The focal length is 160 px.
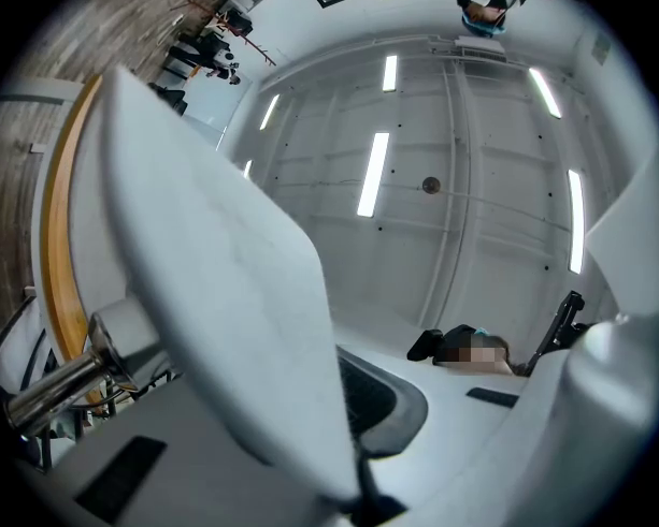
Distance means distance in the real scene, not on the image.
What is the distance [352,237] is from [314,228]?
836 mm

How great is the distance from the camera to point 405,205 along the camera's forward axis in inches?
87.03

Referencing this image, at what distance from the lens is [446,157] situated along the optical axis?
6.118ft

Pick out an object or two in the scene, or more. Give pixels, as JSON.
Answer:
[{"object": "white fabric drum shade", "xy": [220, 280]}]

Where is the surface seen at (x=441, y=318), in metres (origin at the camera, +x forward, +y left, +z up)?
(1.777, -1.425, -0.695)

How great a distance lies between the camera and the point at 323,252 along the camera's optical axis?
3019mm

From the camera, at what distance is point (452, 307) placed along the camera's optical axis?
172.7 centimetres

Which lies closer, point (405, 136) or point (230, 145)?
point (405, 136)

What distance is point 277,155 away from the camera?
3734 mm

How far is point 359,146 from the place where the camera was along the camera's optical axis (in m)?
2.737

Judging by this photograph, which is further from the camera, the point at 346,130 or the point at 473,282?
the point at 346,130

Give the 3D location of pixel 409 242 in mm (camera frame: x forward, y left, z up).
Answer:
(2216, -1155, 314)

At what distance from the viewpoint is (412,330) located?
6.182ft

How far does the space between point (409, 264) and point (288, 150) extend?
3894mm

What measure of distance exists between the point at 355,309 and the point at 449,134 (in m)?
3.152

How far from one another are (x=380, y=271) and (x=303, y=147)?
336.2 cm

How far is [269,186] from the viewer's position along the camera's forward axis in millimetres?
3836

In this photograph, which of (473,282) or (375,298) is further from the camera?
(375,298)
